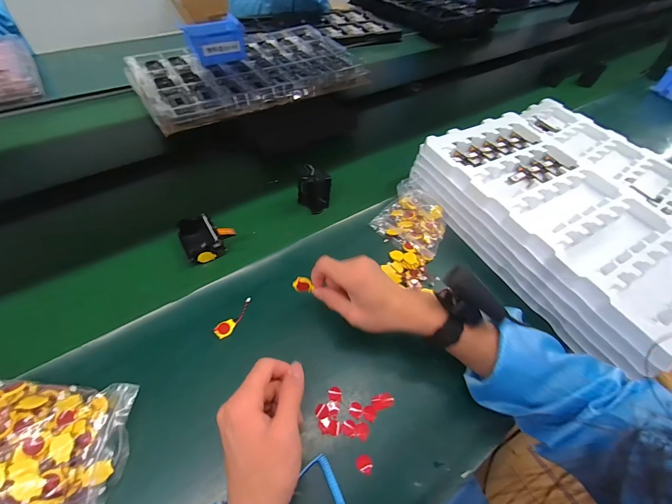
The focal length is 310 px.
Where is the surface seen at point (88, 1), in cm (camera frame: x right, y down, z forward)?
(-142.1, -143.7, 176.5)

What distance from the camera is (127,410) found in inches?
12.08

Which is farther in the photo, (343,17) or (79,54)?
(343,17)

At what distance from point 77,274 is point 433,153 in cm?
72.2

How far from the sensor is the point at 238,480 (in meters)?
0.236

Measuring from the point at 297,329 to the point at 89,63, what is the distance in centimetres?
111.5

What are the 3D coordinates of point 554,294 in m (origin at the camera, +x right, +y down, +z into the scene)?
(0.293, 0.057, 0.413)

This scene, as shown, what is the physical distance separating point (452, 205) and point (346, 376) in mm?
325

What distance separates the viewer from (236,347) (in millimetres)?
385

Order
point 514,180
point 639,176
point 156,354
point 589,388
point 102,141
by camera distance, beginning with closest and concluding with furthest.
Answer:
1. point 589,388
2. point 156,354
3. point 514,180
4. point 639,176
5. point 102,141

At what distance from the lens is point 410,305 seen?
0.344m

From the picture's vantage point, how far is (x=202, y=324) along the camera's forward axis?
387 mm

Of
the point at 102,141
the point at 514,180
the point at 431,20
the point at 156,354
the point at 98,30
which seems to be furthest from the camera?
the point at 98,30

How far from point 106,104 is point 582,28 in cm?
214.2

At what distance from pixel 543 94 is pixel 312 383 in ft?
3.806

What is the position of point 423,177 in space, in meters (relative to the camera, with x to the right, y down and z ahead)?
(0.156, -0.133, 0.548)

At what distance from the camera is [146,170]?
69.2 cm

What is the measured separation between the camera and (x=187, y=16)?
1907 millimetres

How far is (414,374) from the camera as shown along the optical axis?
399 millimetres

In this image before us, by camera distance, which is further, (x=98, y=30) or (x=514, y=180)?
(x=98, y=30)

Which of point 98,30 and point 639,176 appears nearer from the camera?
point 639,176

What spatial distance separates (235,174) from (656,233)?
795mm

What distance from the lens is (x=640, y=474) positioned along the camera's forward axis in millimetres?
294
